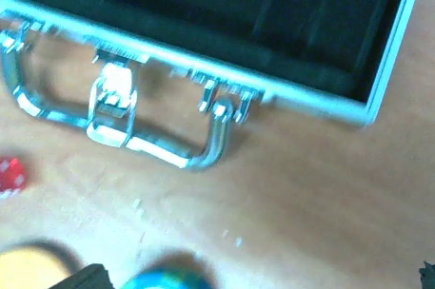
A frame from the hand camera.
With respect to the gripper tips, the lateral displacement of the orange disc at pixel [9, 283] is 11.5 cm left.
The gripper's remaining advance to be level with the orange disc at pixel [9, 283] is 5.0 cm.
